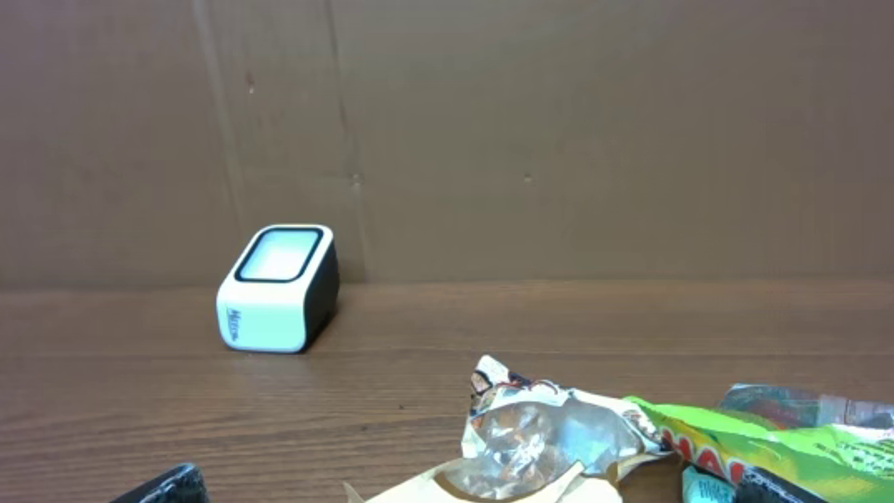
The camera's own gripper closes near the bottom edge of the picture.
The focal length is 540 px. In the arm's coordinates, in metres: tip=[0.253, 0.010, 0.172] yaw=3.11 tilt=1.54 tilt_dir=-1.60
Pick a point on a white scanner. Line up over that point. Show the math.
White scanner: at (277, 287)
Going straight down, the gripper lands: below the image
Offset right in the image ≈ -0.184 m
Offset up in the image ≈ 0.383 m
Image right, in the arm's axes = (cos(yaw), sin(yaw)) = (cos(3.11), sin(3.11)) = (-1.000, 0.032)
Image up, in the arm's axes = (-sin(yaw), cos(yaw)) = (-0.032, -1.000)
Move = offset right × image right + offset up × image up = -0.184 × (-1.000, 0.032) + 0.383 × (-0.032, -1.000) = (0.172, -0.389) m
Goal = tip + move = (0.253, 0.010) + (0.172, -0.389) = (0.425, -0.379) m
Length of the move = √(0.172² + (-0.389)²) = 0.425 m
Already lined up (within 0.02 m)? 0.425 ≥ 0.02, so no
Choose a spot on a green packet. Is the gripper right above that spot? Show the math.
Green packet: at (788, 447)
Going straight down, the gripper lands: below the image
Offset right in the image ≈ 0.154 m
Offset up in the image ≈ 0.138 m
Image right, in the arm's axes = (cos(yaw), sin(yaw)) = (cos(3.11), sin(3.11)) = (-1.000, 0.032)
Image up, in the arm's axes = (-sin(yaw), cos(yaw)) = (-0.032, -1.000)
Move = offset right × image right + offset up × image up = 0.154 × (-1.000, 0.032) + 0.138 × (-0.032, -1.000) = (-0.158, -0.133) m
Goal = tip + move = (0.253, 0.010) + (-0.158, -0.133) = (0.095, -0.123) m
Length of the move = √((-0.158)² + (-0.133)²) = 0.207 m
Lined up (within 0.02 m)? 0.207 ≥ 0.02, so no
